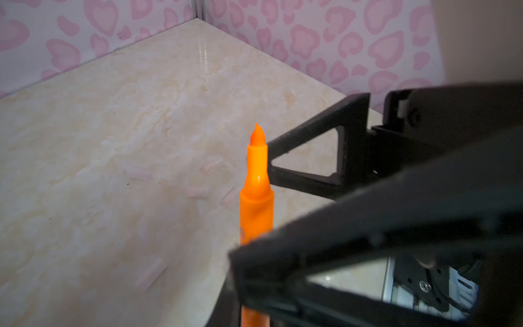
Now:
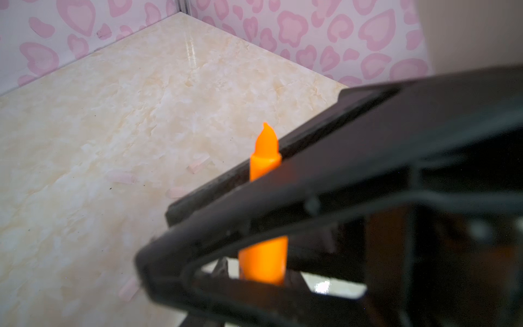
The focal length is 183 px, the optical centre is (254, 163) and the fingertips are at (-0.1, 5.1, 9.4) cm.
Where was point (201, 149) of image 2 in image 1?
[214, 151]
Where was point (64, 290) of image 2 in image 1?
[83, 278]
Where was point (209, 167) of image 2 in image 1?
[222, 170]
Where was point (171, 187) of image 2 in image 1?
[186, 187]
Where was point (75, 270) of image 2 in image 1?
[93, 260]
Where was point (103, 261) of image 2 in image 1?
[119, 253]
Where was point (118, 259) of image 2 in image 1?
[134, 251]
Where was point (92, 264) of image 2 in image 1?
[109, 255]
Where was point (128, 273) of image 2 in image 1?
[144, 266]
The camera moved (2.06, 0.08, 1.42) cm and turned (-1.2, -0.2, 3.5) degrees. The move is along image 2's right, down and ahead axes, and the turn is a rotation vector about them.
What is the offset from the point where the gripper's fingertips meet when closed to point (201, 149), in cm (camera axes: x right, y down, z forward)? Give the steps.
Match in image 1: (214, 151)
Lens distortion: small
With the camera's turn undone = (214, 151) rotated by (1.2, 0.2, -3.5) degrees = (214, 150)
Disparity in x = 214 - 201 = 13 px
Pixels from centre = 214 - 254 = -40 px
Depth = (focal length * move right - pixels from centre * move ahead) / disparity = (183 * 2.06 - (-40) * 1.42) / 13 = (376.98 - (-56.8)) / 13 = 433.78 / 13 = 33.4 cm
Right of the camera: about -9.7 cm
Down from the camera: about -2.4 cm
Offset = (right, down, depth) - fingertips = (-9.7, -2.4, 33.4) - (-0.1, 5.1, 9.4) = (-9.6, -7.5, 24.0) cm
Between the fingers? no
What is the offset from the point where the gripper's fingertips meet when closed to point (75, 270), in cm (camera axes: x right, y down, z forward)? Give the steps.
Match in image 1: (93, 260)
Lens distortion: small
With the camera's turn undone = (93, 260) rotated by (1.2, 0.2, -3.5) degrees = (102, 264)
Disparity in x = 102 - 75 = 27 px
Pixels from centre = 102 - 254 = -152 px
Depth = (focal length * move right - pixels from centre * move ahead) / disparity = (183 * 2.06 - (-152) * 1.42) / 27 = (376.98 - (-215.84)) / 27 = 592.82 / 27 = 22.0 cm
Right of the camera: about -21.6 cm
Down from the camera: about 12.0 cm
Offset = (right, down, depth) - fingertips = (-21.6, 12.0, 22.0) - (-0.1, 5.1, 9.4) = (-21.5, 6.9, 12.6) cm
Between the fingers? no
